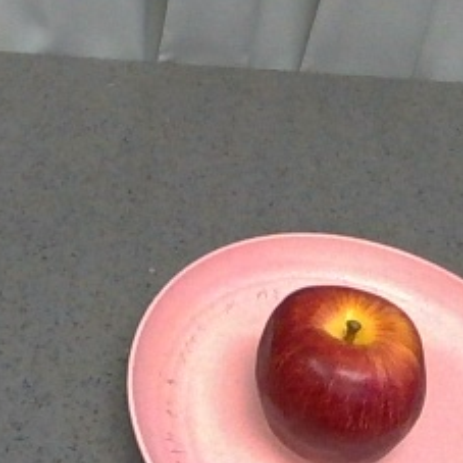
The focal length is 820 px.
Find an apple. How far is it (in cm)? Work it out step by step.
Location: (339, 351)
Edges: (255, 377), (425, 377)
Size in pixels = 425 − 255 = 170 px
Physical size ≈ 7.5 cm
Depth = focal length × physical size / size in pixels = 820 × 7.5 / 170 = 36.2 cm
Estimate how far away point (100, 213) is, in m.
0.55
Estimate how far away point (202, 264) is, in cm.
47.0
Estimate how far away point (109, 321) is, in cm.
47.0
